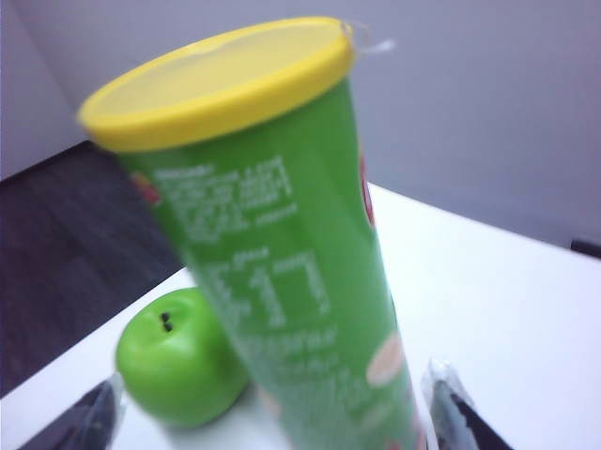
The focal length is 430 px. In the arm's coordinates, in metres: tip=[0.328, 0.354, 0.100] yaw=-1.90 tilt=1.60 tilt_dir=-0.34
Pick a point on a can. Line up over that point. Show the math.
Can: pixel (283, 254)
Going straight down, the gripper lands: below the image
Gap right in the image ~ 0.006 m
Gap up in the image ~ 0.031 m
Image right, in the arm's axes = (cos(yaw), sin(yaw)) = (cos(-1.90), sin(-1.90)) = (-0.323, -0.946)
Image up, in the arm's axes = (-sin(yaw), cos(yaw)) = (0.946, -0.323)
Move = gap right * image right + gap up * image up = 0.006 * (-0.323, -0.946) + 0.031 * (0.946, -0.323) = (0.027, -0.016) m
Target = tip + move = (0.328, 0.354) + (0.027, -0.016) = (0.355, 0.338) m
Length of the move = sqrt(0.027**2 + (-0.016)**2) = 0.031 m
Already lined up (within 0.02 m)? 0.031 >= 0.02, so no
